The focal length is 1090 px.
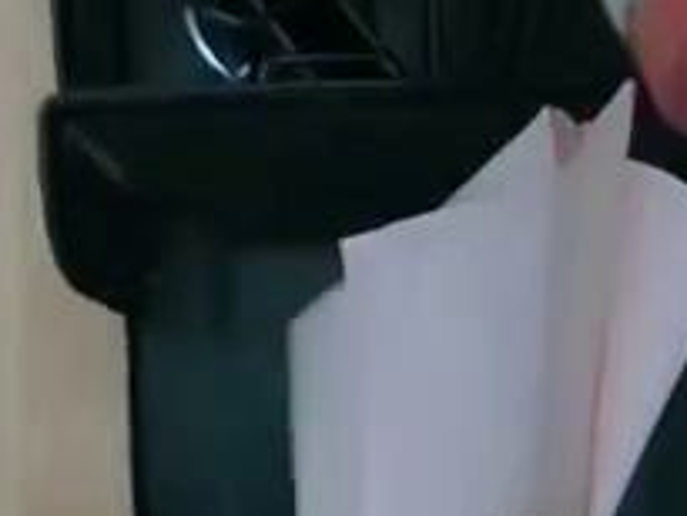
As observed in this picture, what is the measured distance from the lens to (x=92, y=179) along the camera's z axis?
153 millimetres

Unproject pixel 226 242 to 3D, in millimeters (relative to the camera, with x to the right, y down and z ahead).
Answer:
(-18, -2, 173)

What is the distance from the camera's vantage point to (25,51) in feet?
0.655

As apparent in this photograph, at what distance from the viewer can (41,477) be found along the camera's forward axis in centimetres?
18.8

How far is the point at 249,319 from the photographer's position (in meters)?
0.179

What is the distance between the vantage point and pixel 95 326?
0.629ft

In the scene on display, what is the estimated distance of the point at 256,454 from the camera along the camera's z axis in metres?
0.180

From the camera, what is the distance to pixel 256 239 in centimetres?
17.3

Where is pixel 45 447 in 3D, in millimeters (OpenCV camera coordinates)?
(-51, 33, 189)

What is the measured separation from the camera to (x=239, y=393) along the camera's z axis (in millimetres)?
181

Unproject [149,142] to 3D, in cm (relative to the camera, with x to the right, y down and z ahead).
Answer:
(-2.5, -1.5, 15.0)

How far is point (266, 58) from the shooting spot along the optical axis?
6.38 inches
